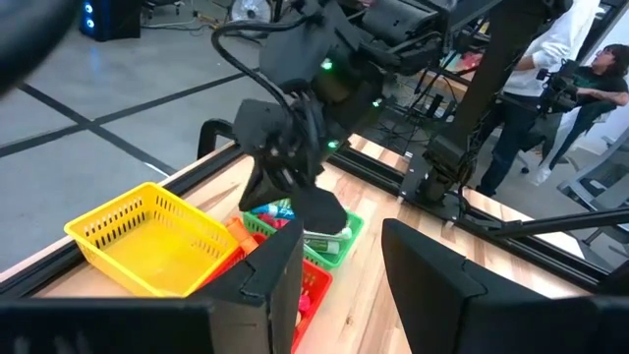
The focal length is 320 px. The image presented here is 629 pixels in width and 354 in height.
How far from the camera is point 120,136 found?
188.8cm

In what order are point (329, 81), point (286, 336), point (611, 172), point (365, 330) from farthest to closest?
1. point (611, 172)
2. point (365, 330)
3. point (329, 81)
4. point (286, 336)

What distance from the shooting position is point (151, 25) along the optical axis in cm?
347.0

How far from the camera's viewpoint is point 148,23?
11.420ft

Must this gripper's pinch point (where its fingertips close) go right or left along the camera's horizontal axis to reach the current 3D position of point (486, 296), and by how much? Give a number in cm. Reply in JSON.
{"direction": "right", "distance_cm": 2.1}

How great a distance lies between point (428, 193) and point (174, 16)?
4.28m

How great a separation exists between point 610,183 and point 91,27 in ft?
13.12

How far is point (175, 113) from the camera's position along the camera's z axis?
225.7 cm

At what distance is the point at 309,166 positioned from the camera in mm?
320

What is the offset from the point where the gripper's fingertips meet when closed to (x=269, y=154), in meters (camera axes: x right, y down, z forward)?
(-0.053, -0.042, 0.184)

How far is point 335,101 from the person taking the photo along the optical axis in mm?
298

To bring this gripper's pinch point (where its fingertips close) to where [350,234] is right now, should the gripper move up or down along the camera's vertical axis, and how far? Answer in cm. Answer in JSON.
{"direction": "down", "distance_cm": 5.9}

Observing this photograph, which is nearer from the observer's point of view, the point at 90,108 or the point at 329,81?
the point at 329,81

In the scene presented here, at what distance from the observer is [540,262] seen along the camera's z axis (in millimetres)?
604

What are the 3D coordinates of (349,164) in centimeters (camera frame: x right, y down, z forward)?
(7.0, -3.3, 67.9)

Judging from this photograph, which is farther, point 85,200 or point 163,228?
point 85,200

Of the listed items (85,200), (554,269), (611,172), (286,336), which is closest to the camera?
(286,336)

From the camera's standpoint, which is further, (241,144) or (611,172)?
(611,172)

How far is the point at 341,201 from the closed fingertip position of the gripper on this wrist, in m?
0.49

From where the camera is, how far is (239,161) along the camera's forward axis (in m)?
0.60

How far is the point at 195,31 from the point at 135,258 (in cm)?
399.9

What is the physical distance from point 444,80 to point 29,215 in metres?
2.03

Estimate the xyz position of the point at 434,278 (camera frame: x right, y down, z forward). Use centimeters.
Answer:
(2.6, 2.2, 7.0)

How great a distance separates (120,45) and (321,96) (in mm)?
3361

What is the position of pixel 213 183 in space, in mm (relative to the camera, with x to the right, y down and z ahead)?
(-172, 6, 533)

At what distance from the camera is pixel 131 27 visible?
3031mm

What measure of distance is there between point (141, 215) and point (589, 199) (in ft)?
7.49
